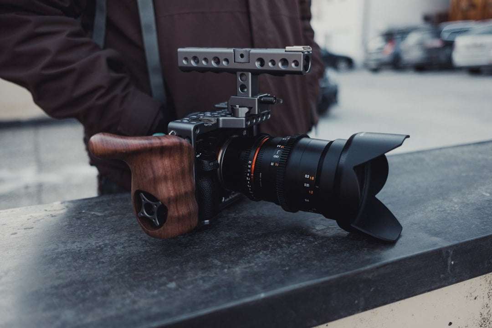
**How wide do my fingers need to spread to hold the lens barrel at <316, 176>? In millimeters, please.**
80 mm

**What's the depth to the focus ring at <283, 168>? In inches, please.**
32.2 in

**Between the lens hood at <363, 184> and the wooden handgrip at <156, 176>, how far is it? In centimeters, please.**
22.8 cm

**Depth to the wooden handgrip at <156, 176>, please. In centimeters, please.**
75.5 cm

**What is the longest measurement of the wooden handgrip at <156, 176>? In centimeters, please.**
13.6 cm

